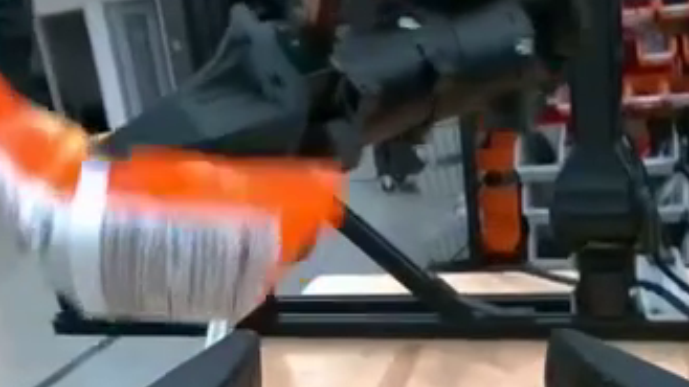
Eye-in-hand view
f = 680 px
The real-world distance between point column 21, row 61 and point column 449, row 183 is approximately two hundred twenty-two centimetres.
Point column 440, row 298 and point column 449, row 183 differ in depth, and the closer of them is point column 440, row 298.
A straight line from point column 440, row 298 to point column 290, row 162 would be forty-four centimetres long.
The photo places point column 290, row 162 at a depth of twenty-eight centimetres.
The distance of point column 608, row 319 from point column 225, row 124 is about forty-nine centimetres.
